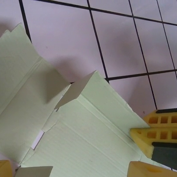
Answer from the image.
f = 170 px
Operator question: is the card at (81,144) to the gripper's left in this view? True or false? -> False.
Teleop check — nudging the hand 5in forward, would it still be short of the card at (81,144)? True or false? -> False.
